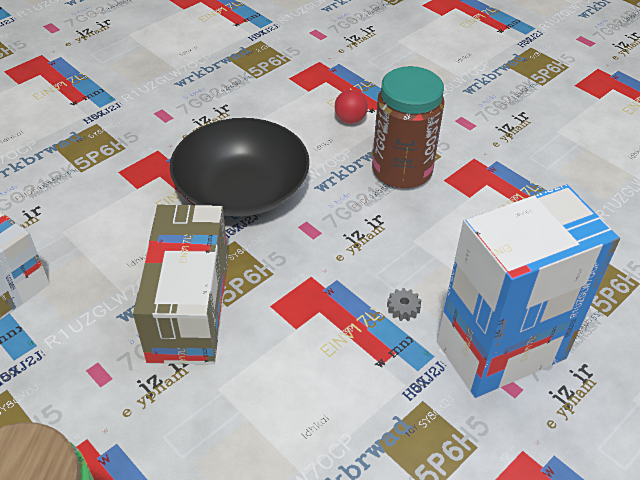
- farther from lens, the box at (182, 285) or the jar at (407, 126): The jar
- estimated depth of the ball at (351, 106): 89.0 cm
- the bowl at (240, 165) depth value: 86.2 cm
